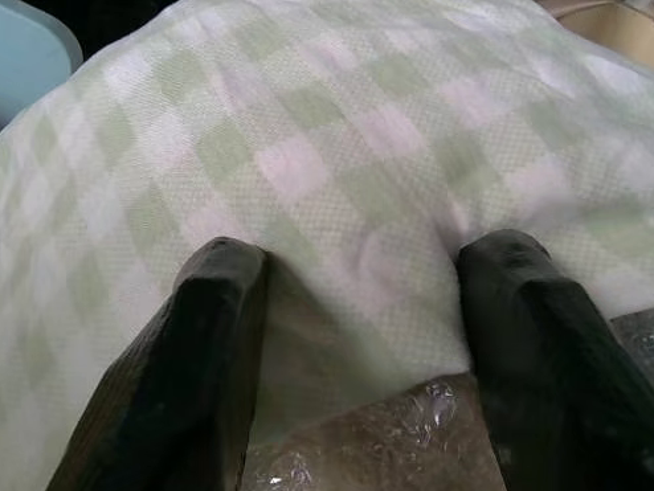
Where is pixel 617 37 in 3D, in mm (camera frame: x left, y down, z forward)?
(-189, -135, 347)

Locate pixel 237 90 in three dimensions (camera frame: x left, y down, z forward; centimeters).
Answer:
(1.9, -3.3, 11.4)

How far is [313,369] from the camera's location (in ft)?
0.309

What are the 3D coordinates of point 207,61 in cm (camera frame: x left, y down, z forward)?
(2.7, -4.2, 12.0)

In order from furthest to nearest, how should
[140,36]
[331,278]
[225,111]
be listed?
[140,36] > [225,111] > [331,278]

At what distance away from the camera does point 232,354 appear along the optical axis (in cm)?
6.7

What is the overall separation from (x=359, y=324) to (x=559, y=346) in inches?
1.31

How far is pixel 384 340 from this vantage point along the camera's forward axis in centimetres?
9.0

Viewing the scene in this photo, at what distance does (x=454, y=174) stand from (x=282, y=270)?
38 mm

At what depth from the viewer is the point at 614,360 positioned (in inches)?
2.48

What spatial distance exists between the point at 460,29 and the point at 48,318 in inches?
4.56

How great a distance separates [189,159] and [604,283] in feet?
0.274

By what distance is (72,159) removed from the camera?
12.6 centimetres

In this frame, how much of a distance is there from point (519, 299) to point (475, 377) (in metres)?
0.022

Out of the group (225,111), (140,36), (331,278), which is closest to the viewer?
(331,278)

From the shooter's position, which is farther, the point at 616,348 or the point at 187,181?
the point at 187,181

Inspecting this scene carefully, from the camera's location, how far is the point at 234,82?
0.378 ft

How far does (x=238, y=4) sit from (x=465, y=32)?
56 millimetres

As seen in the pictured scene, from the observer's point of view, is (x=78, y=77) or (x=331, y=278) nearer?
(x=331, y=278)

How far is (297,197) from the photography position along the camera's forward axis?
0.100m

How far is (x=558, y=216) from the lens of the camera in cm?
10.1

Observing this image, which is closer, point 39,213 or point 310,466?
point 310,466

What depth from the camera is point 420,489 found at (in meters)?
0.099
